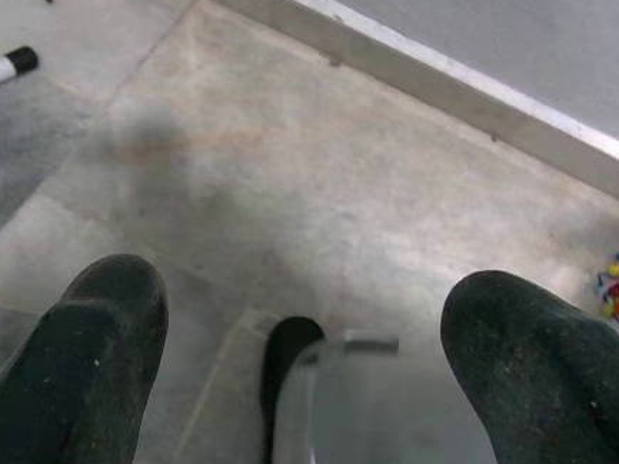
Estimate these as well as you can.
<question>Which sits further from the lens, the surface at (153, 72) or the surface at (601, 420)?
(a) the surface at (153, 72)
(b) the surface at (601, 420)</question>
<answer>(a) the surface at (153, 72)</answer>
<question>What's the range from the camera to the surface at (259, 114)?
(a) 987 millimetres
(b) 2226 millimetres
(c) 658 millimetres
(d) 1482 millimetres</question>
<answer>(c) 658 millimetres</answer>
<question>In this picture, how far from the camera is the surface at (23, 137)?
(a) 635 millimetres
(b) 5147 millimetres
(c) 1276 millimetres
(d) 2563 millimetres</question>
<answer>(a) 635 millimetres</answer>
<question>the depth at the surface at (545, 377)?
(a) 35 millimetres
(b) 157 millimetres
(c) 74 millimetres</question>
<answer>(c) 74 millimetres</answer>
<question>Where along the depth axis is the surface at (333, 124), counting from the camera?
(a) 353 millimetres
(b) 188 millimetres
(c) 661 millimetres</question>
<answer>(c) 661 millimetres</answer>
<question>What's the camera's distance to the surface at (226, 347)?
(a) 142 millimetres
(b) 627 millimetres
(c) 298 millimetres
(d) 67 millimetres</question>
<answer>(b) 627 millimetres</answer>
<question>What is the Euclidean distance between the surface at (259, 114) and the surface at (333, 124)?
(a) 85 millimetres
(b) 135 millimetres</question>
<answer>(a) 85 millimetres</answer>
